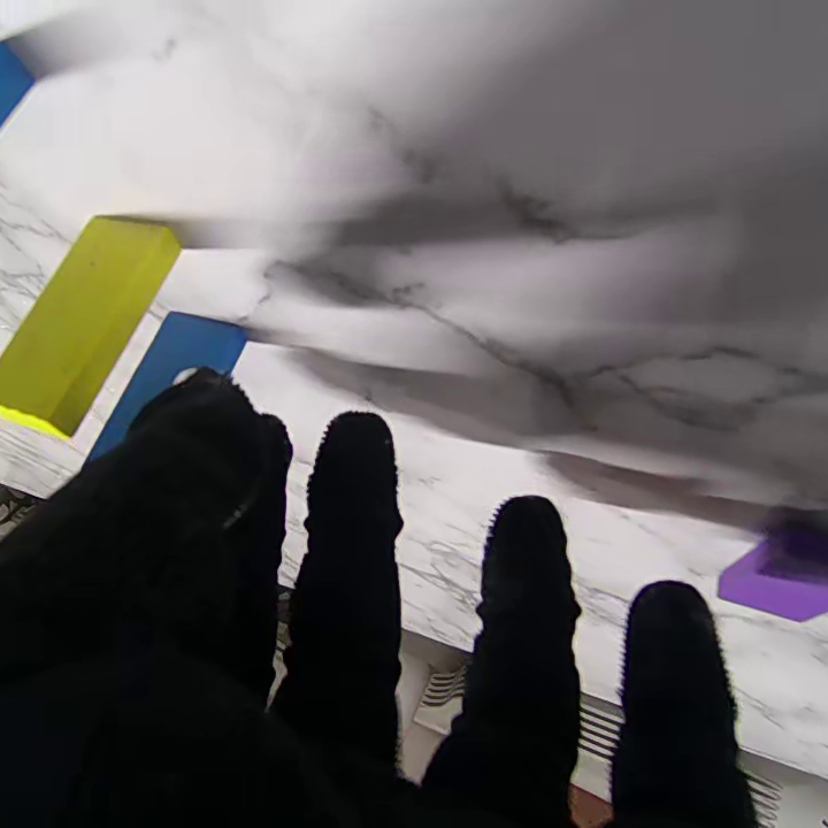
Question: Let me know the length of the yellow domino located at 55,363. No need to be exact.
Answer: 4 cm

Question: What's the spatial distance between the yellow domino located at 55,363 and the small purple block located at 812,570? No need to be exact.
Answer: 15 cm

